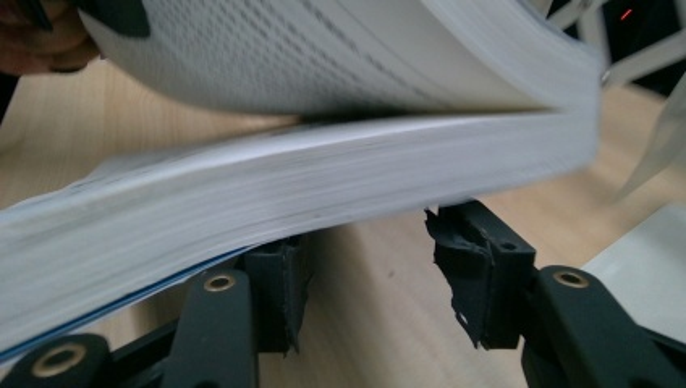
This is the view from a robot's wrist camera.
How far off is the surface at (272, 243) from the surface at (52, 139)? Answer: 33.0cm.
What's the z-distance of the surface at (468, 369) from the camera? Answer: 16.6cm.
How much further away from here is the surface at (615, 128) than the surface at (272, 243)? Answer: 24.3cm.
What's the straight distance from the surface at (615, 128) over to the surface at (592, 186)? Answer: 10.4cm.
If you stretched a string from the surface at (503, 333) straight to the surface at (468, 369), how long would it be? Answer: 10.7cm.
Is the surface at (52, 139) at a shallower depth than the surface at (62, 104)? Answer: Yes.
